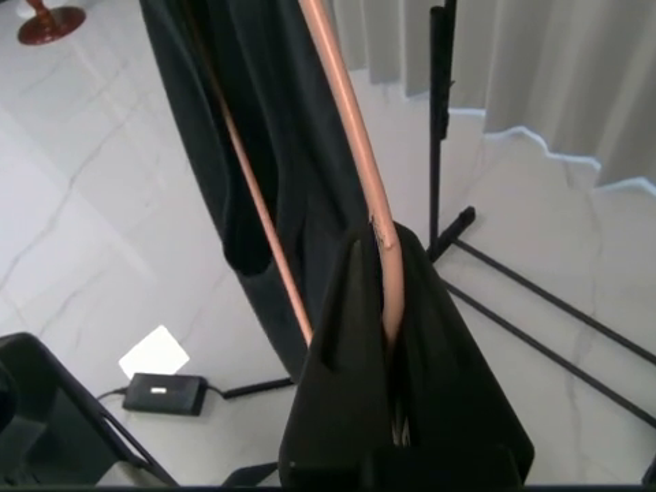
Next: the spot at pixel column 541, row 201 or the spot at pixel column 638, row 66, which is closer to the camera?
The spot at pixel column 638, row 66
Camera distance of the spot at pixel column 622, row 43?
Approx. 1.10 m
If I drew a straight line from the spot at pixel column 638, row 66 to the spot at pixel column 612, row 111, how long would it be?
Approx. 0.16 m
